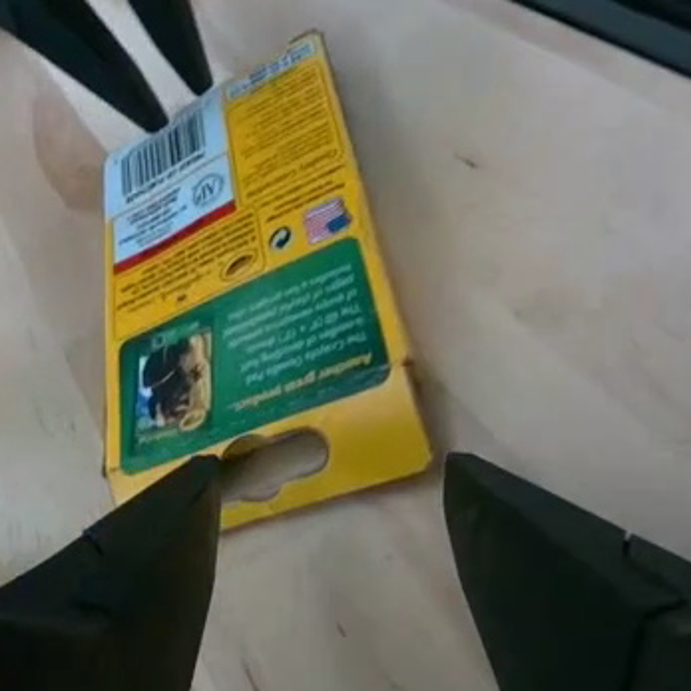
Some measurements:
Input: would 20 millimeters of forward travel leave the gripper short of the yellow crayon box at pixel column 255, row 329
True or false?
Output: True.
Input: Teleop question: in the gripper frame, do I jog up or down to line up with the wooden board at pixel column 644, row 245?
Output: Up.
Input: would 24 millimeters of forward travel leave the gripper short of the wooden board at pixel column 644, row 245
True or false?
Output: False.
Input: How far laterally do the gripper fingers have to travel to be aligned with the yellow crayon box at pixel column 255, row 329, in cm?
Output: Left 1.5 centimeters.
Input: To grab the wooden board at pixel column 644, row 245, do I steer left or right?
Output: Right.
